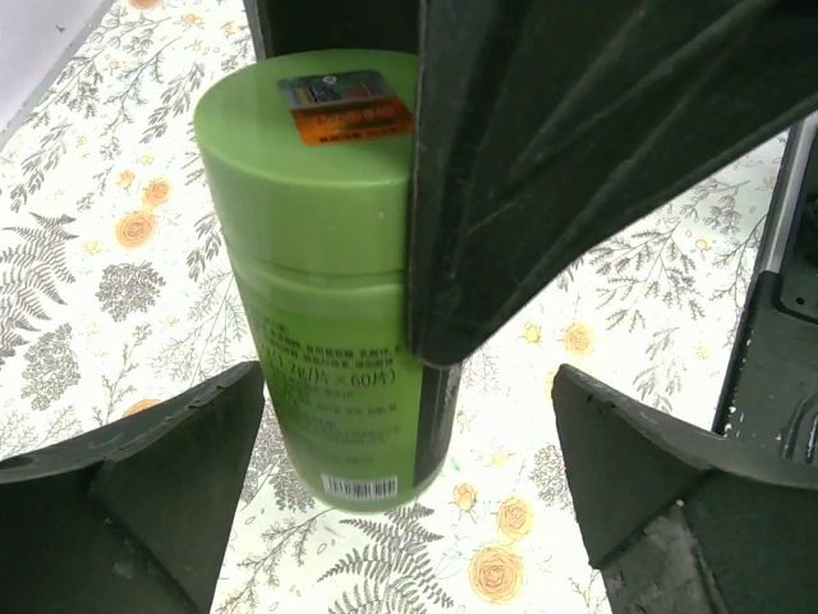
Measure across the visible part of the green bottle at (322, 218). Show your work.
Real span ≈ 10.6 cm
Edge pixels: (300, 54), (362, 511)
Span in the image = sqrt((362 - 300)^2 + (511 - 54)^2) = 461 px
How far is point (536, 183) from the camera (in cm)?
6.3
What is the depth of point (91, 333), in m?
0.433
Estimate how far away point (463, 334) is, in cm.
8.0
